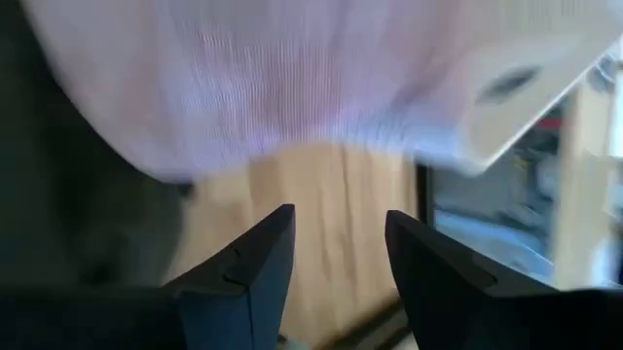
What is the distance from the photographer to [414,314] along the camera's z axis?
8.5 centimetres

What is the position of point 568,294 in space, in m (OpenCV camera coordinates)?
(0.033, 0.016, 0.040)

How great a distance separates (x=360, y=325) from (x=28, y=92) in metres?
0.44

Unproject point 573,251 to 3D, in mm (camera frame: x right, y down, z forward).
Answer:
(838, 246, 991)

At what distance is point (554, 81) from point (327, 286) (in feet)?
1.01

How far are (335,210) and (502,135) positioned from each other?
0.823 feet

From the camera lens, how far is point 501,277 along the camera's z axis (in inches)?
2.41

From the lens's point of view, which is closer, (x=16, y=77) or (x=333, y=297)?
(x=16, y=77)

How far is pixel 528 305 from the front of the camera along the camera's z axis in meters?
0.05

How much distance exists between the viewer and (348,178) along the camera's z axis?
39.1 cm

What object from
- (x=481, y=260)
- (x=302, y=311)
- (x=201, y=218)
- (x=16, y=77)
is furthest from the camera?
(x=302, y=311)

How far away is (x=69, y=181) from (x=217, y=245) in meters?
0.17

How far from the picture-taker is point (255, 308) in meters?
0.06

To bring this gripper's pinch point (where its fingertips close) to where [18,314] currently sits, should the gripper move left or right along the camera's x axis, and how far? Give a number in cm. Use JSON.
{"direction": "left", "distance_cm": 4.4}

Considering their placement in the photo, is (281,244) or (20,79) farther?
(20,79)

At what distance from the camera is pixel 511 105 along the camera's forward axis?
0.17m

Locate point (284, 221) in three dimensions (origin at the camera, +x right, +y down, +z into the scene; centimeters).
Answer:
(-0.7, 1.4, 9.1)

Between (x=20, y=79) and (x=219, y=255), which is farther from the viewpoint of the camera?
(x=20, y=79)

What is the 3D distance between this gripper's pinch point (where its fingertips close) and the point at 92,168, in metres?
0.13

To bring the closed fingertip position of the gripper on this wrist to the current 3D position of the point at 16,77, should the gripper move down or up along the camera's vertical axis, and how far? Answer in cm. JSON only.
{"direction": "up", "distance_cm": 6.0}

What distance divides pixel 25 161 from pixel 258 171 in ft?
0.64

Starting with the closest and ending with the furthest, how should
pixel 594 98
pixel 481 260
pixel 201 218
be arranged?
pixel 481 260 < pixel 201 218 < pixel 594 98

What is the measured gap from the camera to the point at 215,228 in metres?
0.29

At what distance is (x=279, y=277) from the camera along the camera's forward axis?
8.3 centimetres

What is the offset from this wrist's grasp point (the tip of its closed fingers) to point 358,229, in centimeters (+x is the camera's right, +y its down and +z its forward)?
(5.3, 5.5, 30.6)

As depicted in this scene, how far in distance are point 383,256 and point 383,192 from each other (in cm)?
9.5

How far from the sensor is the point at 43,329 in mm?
36
